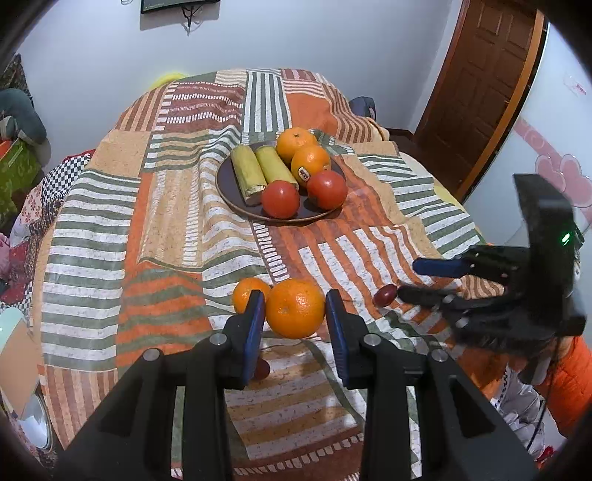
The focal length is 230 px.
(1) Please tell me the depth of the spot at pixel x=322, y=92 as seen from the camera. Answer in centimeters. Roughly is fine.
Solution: About 55 cm
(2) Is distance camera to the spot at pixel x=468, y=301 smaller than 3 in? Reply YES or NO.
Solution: NO
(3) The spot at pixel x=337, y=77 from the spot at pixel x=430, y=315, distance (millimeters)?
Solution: About 1615 mm
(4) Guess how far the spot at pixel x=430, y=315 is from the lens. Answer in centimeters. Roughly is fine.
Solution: About 20 cm
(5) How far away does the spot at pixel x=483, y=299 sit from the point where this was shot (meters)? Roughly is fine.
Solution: About 0.12 m
